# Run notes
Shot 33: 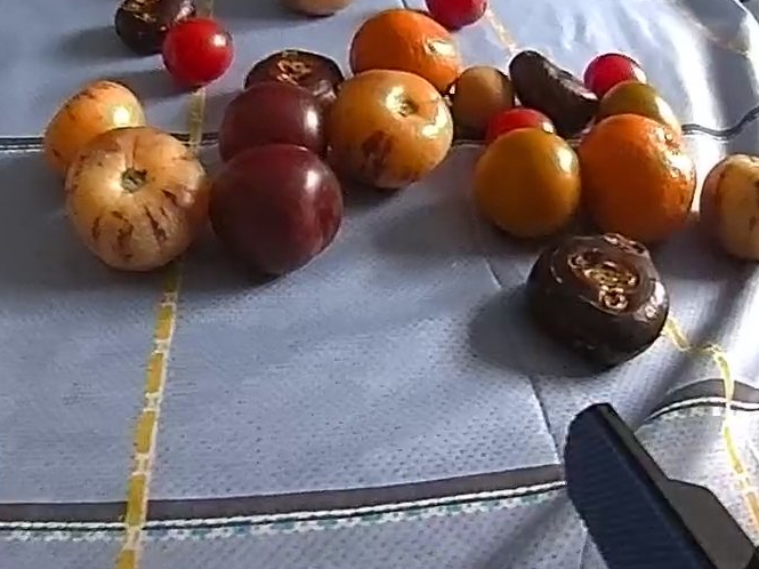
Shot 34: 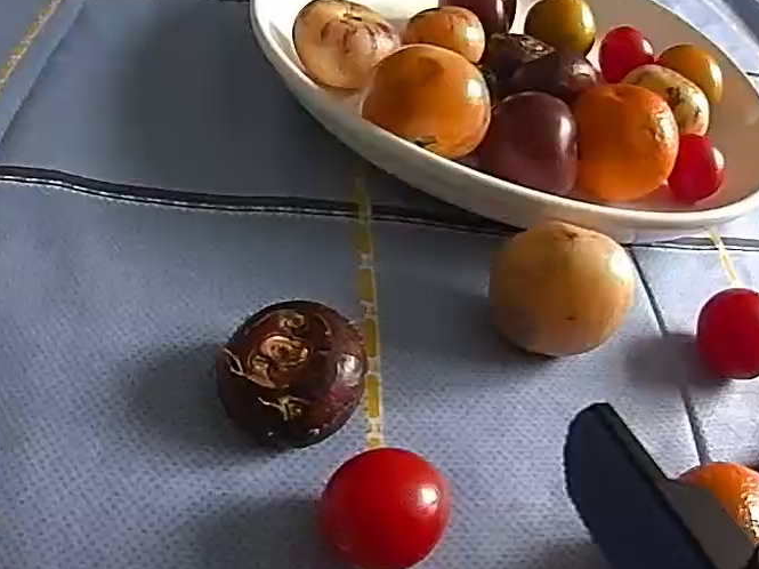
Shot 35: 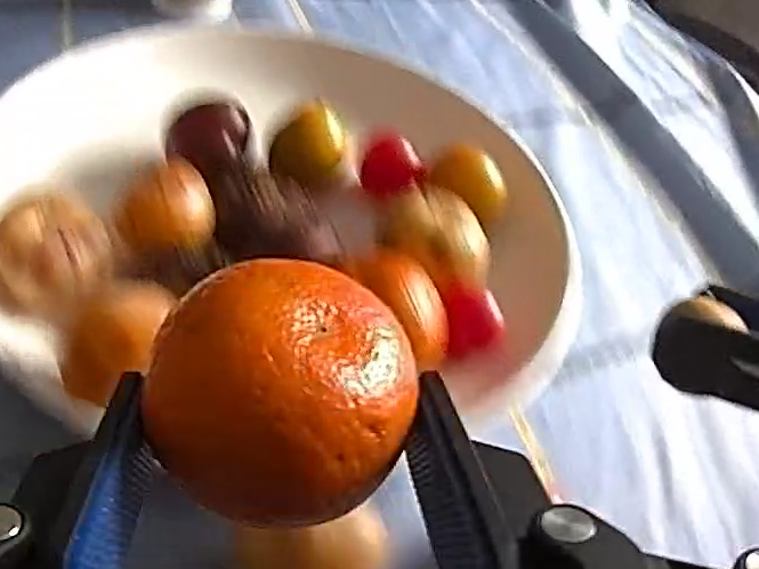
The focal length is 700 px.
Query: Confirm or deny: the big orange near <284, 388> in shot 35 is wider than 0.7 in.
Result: Yes.
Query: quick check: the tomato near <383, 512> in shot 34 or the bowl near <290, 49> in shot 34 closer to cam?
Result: The tomato is closer to the camera.
